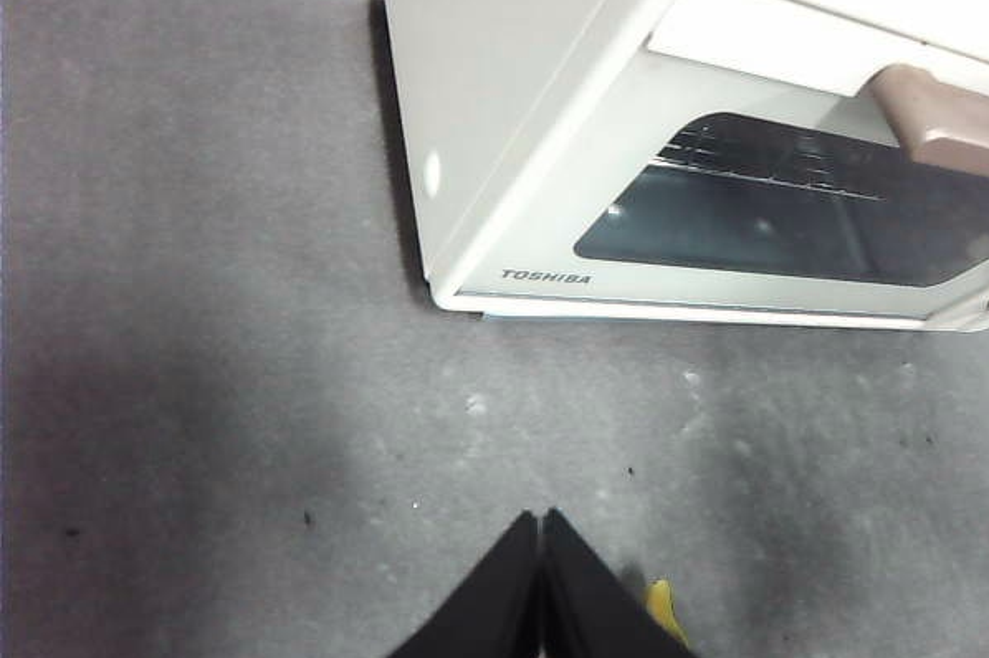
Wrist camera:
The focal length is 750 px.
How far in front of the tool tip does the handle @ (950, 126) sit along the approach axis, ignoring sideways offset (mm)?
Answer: 110 mm
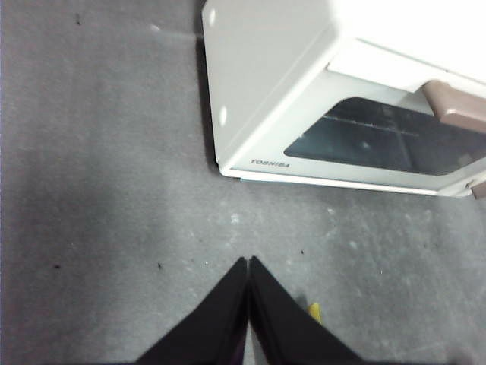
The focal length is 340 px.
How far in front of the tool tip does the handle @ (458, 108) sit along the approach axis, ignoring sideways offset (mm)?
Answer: 113 mm
